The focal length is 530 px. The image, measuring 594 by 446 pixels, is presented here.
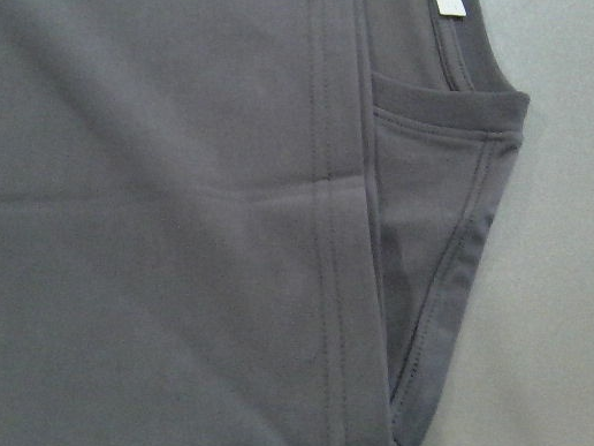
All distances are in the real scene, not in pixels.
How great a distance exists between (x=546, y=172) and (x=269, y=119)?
11.9cm

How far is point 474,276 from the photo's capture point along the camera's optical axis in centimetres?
21.0

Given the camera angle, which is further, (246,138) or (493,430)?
(246,138)

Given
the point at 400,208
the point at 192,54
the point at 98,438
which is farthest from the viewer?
the point at 192,54

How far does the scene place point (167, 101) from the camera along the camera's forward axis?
23.3cm

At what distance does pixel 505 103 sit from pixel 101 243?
0.178 meters

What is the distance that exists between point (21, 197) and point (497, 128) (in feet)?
0.660

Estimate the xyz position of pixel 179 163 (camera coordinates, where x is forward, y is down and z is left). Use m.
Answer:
(0.223, -0.025, 0.050)

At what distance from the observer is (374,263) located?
20.9 cm

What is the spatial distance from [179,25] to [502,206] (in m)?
0.165

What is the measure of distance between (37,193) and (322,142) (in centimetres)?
12.1

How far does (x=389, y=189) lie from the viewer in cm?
22.1

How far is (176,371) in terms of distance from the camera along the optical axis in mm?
197

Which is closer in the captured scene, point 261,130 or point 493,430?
point 493,430

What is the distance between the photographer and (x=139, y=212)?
217 millimetres

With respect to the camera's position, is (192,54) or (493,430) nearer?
(493,430)

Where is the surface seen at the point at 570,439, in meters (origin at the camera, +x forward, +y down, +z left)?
(0.191, 0.078, -0.098)

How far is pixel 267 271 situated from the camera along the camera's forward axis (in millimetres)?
209

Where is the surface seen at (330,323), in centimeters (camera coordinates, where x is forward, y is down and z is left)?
(20.2, 3.8, -1.3)

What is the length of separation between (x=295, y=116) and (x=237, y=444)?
13.3cm

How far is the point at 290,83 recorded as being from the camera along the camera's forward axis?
0.774ft

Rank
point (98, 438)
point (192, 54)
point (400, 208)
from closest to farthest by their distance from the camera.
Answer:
1. point (98, 438)
2. point (400, 208)
3. point (192, 54)

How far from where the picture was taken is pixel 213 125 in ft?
0.753
